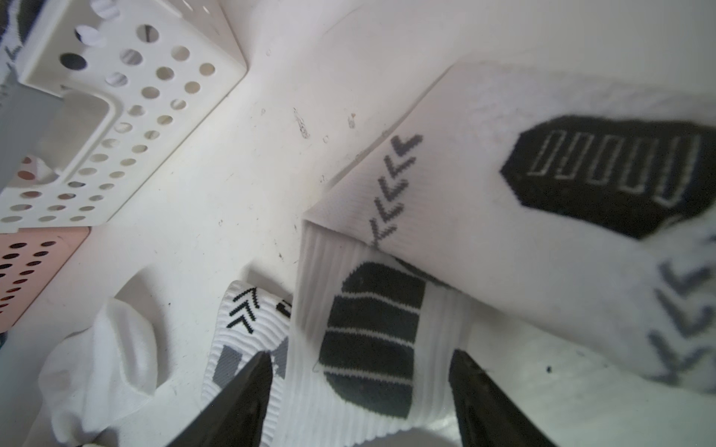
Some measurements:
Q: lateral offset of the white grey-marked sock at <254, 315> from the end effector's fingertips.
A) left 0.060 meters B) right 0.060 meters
A) left 0.060 meters
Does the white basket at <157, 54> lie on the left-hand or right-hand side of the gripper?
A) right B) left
B) left
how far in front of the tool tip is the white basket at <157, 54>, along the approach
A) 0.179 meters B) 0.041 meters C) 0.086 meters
C) 0.086 meters
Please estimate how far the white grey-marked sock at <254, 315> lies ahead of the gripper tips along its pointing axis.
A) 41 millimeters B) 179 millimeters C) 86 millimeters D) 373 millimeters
A) 41 millimeters
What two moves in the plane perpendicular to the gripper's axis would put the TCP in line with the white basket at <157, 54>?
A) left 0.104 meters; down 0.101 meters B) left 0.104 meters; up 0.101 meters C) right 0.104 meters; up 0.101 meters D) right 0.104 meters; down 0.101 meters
B) left 0.104 meters; up 0.101 meters
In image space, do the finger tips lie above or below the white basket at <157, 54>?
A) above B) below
B) below
